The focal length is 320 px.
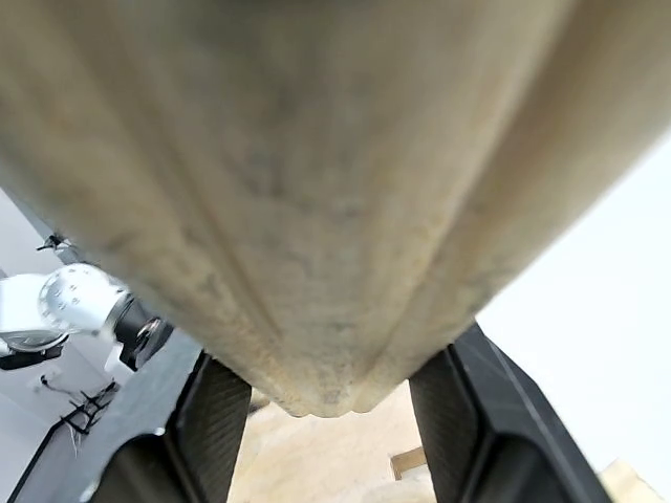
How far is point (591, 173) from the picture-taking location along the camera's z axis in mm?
34

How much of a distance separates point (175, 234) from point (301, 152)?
0.019 metres

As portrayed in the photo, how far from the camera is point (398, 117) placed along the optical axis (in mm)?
29

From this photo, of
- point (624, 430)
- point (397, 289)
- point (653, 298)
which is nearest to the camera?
point (397, 289)

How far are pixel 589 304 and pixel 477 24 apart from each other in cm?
26.0

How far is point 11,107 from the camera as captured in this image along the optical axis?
0.090 feet

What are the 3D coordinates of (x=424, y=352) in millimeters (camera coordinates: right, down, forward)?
(18, 16, 64)

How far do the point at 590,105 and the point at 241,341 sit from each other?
2.23 inches

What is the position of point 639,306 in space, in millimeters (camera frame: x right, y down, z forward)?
(195, 23, 202)

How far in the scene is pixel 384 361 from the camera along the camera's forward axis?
0.065m

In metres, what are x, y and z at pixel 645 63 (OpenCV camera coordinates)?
(0.028, -0.018, 0.027)

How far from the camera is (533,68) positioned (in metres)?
0.028

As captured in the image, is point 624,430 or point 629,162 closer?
point 629,162

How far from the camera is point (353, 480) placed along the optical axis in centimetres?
20.1

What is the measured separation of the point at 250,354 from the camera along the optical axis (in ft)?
0.199

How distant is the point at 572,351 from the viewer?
204mm

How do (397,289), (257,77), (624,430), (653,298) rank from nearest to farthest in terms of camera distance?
(257,77), (397,289), (624,430), (653,298)

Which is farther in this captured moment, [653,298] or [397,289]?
[653,298]

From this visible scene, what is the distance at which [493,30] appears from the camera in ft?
0.085

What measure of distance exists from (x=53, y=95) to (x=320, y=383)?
0.063 meters

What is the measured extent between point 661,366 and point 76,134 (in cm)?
25.7

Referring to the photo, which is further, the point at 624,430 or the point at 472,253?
the point at 624,430

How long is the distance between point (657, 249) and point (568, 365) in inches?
4.48
